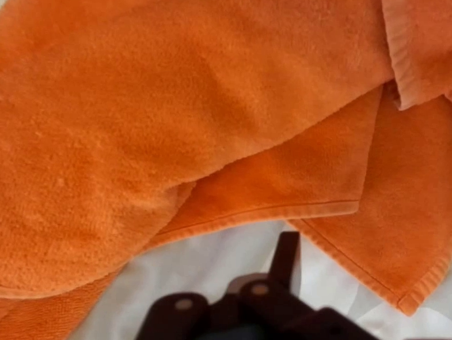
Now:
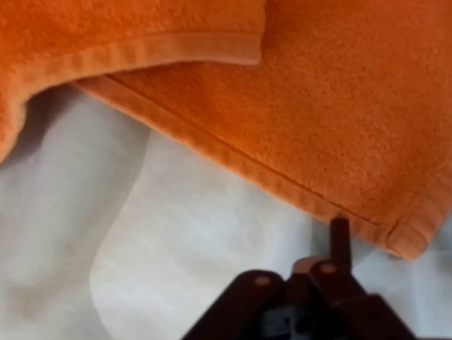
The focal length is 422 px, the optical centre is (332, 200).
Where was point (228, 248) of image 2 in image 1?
[312, 289]
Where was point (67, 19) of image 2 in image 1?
[280, 184]
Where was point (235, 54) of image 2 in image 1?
[349, 209]
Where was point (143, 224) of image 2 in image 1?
hidden
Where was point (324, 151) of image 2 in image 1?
[373, 250]
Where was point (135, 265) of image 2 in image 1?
hidden
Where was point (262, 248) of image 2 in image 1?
[329, 291]
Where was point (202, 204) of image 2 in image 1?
[305, 264]
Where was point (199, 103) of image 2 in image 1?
[317, 216]
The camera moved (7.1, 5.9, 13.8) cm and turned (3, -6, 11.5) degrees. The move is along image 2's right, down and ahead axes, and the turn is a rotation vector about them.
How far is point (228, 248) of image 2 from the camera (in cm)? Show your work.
In image 1: (312, 289)
Lens distortion: small
Corrected for the turn = (312, 289) rotated by (-3, 6, -11.5) degrees = (377, 310)
Shift in x = 377 - 228 = 149 px
Pixels from centre = 377 - 332 = 45 px
Depth = (focal length * move right - pixels from centre * move ahead) / shift = (422 * 7.1 - 45 * 13.8) / 149 = (2996.2 - 621) / 149 = 2375.2 / 149 = 15.9 cm
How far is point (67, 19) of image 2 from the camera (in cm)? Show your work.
In image 1: (280, 184)
Lens distortion: small
Corrected for the turn = (280, 184) rotated by (-3, 6, -11.5) degrees = (324, 212)
Shift in x = 324 - 67 = 257 px
Pixels from centre = 324 - 332 = -8 px
Depth = (focal length * move right - pixels from centre * move ahead) / shift = (422 * 7.1 - (-8) * 13.8) / 257 = (2996.2 - (-110.4)) / 257 = 3106.6 / 257 = 12.1 cm
